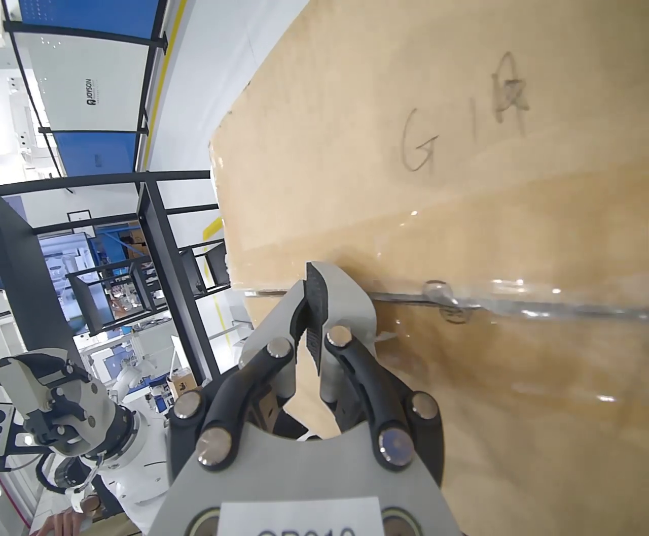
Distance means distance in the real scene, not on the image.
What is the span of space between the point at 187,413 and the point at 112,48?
322.8 centimetres

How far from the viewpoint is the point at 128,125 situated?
276.9 centimetres

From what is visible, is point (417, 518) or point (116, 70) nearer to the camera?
point (417, 518)

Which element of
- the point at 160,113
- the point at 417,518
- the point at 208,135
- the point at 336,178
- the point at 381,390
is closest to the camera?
the point at 417,518

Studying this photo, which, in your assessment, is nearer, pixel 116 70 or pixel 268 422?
pixel 268 422

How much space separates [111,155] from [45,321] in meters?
3.544

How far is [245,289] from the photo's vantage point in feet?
0.697

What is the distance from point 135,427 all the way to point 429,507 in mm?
358

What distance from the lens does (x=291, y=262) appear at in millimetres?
159

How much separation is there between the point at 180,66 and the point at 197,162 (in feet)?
2.550

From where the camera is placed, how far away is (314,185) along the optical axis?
127 mm

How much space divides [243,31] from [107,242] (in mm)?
3139

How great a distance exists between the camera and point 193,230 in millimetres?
2634

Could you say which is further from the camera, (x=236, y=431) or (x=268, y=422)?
(x=268, y=422)

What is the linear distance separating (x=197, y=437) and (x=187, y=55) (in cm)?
259.6

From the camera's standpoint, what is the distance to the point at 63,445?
21.5cm

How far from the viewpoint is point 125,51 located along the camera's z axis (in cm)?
194.8

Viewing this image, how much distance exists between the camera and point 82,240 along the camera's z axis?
10.250ft

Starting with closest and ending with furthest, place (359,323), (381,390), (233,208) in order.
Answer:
(381,390), (359,323), (233,208)

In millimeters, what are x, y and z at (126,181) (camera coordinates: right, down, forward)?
(-490, -254, 622)

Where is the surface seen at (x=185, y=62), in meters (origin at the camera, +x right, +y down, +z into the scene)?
(-1.005, -1.716, 1.782)

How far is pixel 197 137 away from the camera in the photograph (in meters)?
1.996

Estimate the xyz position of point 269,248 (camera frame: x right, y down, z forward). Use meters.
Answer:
(-0.031, -0.019, 0.174)
